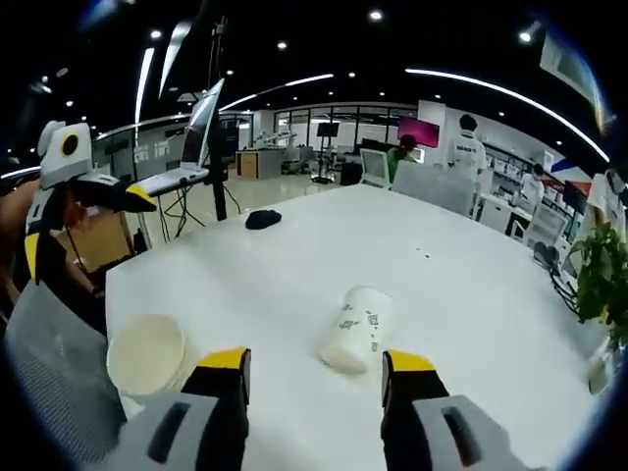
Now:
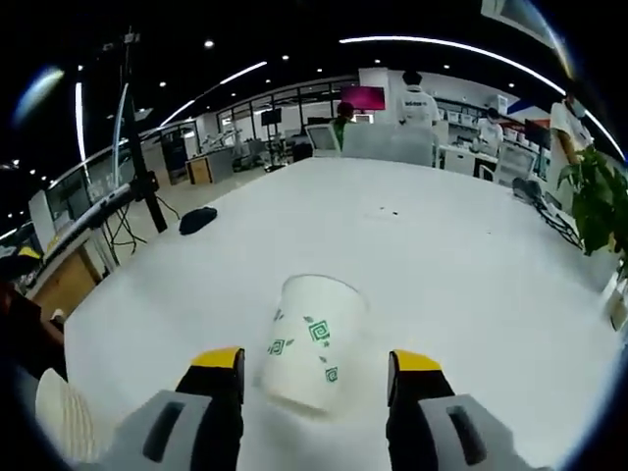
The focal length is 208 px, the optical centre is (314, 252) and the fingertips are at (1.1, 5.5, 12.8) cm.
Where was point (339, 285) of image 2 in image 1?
[387, 297]
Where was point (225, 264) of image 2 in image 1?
[290, 264]
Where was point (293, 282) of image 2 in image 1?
[360, 290]
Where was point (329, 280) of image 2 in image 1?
[381, 293]
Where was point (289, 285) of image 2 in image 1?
[356, 291]
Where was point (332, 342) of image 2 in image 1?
[378, 328]
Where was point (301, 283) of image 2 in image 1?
[365, 291]
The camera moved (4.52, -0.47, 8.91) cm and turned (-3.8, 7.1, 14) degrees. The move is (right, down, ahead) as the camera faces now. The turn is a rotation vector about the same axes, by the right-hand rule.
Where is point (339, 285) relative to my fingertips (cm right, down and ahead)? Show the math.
In image 1: (387, 297)
Lens distortion: too large to triangulate
Depth by eye: about 14.2 cm
Right of the camera = (x - centre x) * depth / focal length = (339 - 314) * 14.2 / 208 = 1.7 cm
Down from the camera = (y - centre y) * depth / focal length = (285 - 252) * 14.2 / 208 = 2.3 cm
Offset = (right, down, depth) - fingertips = (1.7, 2.3, 14.2) - (1.1, 5.5, 12.8) = (0.6, -3.2, 1.4) cm
If I closed now, would that point be between the fingertips? no
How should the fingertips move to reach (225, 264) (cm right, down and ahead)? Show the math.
In image 1: (290, 264)
Lens distortion: too large to triangulate
Depth by eye: about 28.8 cm
Right of the camera: about -13.3 cm
Down from the camera: about 1.8 cm
Offset = (right, down, depth) - fingertips = (-13.3, 1.8, 28.8) - (1.1, 5.5, 12.8) = (-14.4, -3.7, 16.0) cm
If I closed now, would that point be between the fingertips? no
